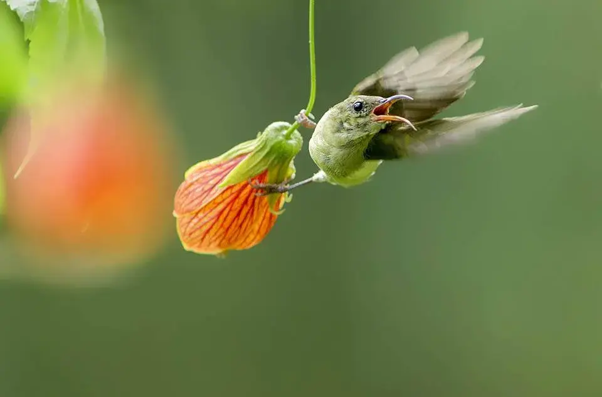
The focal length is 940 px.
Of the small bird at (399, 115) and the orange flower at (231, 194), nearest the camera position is the small bird.
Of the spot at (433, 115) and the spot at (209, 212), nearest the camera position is the spot at (433, 115).
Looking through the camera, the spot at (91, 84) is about twenty-six centimetres away.
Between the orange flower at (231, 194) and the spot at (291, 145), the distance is three centimetres.
